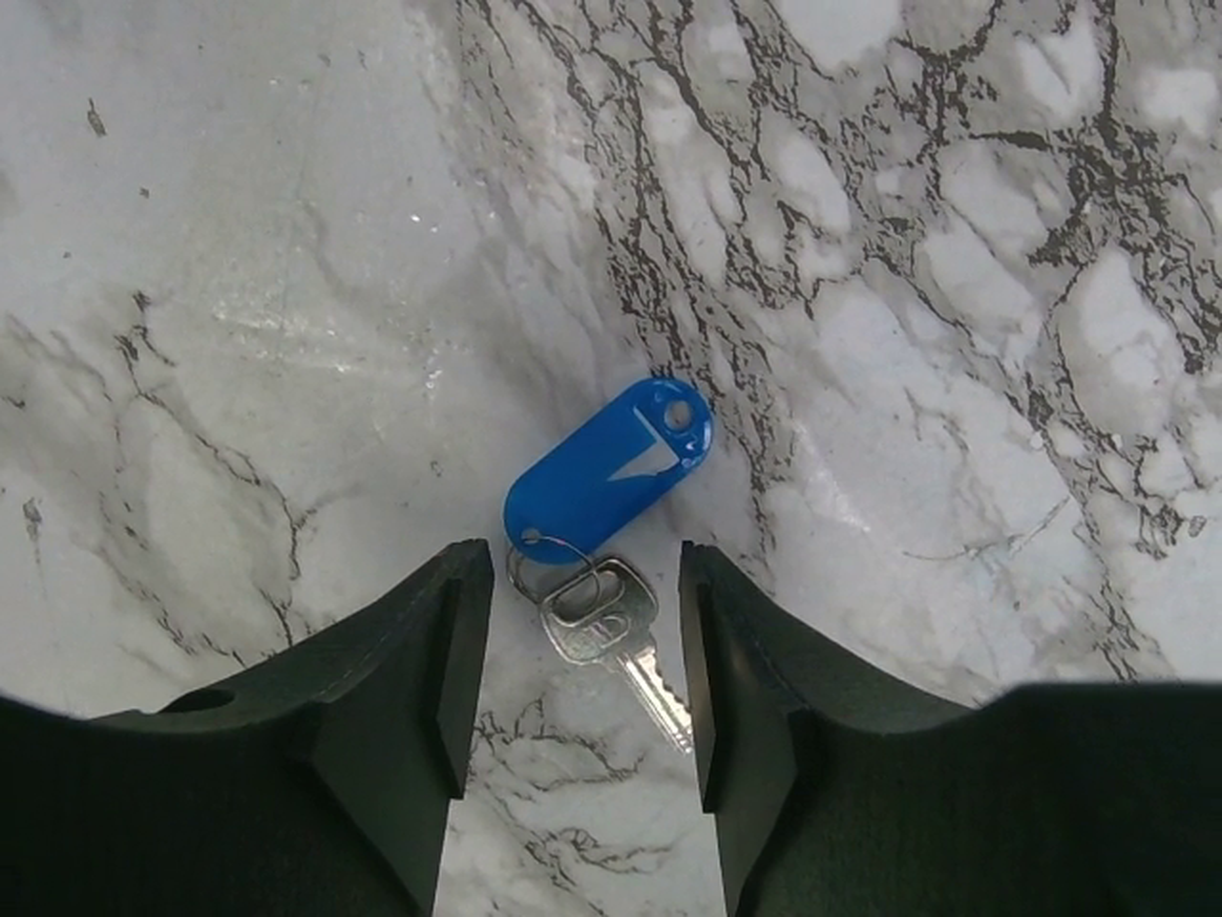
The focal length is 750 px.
<question>Say the depth of the glossy blue key seen at 646,440. (in cm) Don't use digits.</question>
<answer>Fifteen centimetres.</answer>
<question>wondering how long the glossy blue key seen at 646,440 is
(in cm) Don't use digits.</question>
<answer>Five centimetres.</answer>
<question>I'm wondering whether the glossy blue key seen at 646,440 is less wide than 5.1 centimetres. Yes or no?</question>
<answer>Yes.</answer>
